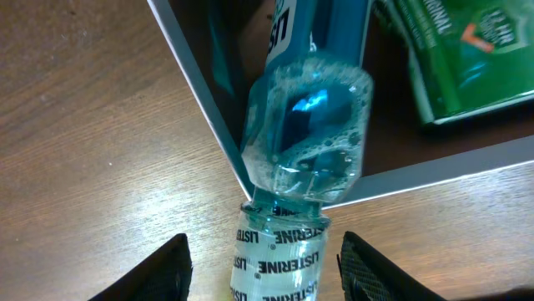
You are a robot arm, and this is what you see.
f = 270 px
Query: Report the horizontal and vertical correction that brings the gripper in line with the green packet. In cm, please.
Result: right by 8.2 centimetres, then up by 6.6 centimetres
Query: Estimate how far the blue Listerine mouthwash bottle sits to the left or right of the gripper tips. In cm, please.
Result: right by 0.6 centimetres
